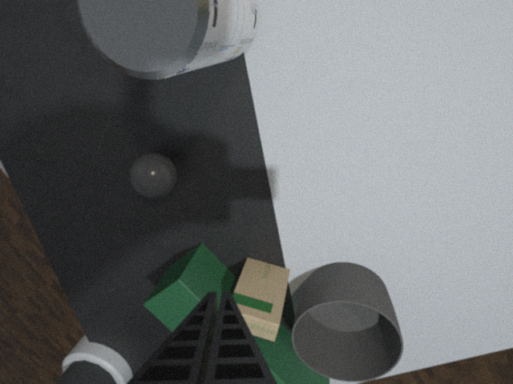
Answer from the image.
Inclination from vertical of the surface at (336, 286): 3 degrees
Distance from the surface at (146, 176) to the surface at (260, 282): 5.4 inches
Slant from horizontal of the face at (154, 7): 0 degrees
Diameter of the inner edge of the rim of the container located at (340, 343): 3.4 inches
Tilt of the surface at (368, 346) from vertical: 5 degrees
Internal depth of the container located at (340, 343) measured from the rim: 2.1 inches
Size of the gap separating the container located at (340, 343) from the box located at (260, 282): 0.5 inches
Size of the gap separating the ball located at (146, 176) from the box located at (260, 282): 3.9 inches
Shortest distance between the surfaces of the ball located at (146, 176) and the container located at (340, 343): 6.0 inches
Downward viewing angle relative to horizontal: 63 degrees
